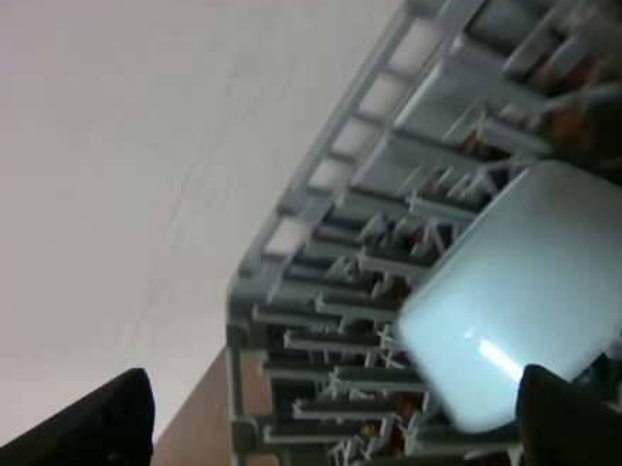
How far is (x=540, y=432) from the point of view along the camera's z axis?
0.272 feet

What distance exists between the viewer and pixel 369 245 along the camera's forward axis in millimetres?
392

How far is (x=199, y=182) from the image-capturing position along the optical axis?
46.5 cm

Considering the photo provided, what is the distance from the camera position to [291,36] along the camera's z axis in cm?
36.0

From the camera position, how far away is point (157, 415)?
37.00 inches

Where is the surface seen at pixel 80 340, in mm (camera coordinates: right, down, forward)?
(-332, 155, 667)

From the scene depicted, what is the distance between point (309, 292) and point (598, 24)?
317mm

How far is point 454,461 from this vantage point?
10.94 inches

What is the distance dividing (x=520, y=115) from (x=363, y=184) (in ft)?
0.40

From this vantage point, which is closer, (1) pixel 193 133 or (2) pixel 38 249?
(1) pixel 193 133

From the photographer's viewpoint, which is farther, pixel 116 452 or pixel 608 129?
pixel 608 129

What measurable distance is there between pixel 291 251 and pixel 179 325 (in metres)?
0.32

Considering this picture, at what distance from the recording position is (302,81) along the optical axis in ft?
1.29

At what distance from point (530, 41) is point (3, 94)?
1.250 feet

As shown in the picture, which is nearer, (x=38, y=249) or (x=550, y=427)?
(x=550, y=427)

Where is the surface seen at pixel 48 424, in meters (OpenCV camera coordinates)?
(-0.040, 0.029, 0.070)

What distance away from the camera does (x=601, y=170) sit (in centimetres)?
22.5

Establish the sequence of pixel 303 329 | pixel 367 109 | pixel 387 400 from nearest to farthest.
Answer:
pixel 367 109
pixel 387 400
pixel 303 329

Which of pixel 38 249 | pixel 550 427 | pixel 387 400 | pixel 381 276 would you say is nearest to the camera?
pixel 550 427

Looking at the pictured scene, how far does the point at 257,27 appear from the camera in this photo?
350mm

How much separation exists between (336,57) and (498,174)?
0.17 meters

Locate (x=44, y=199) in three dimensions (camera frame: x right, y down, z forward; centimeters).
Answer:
(-26.0, -3.3, 45.5)

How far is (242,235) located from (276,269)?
0.357 ft
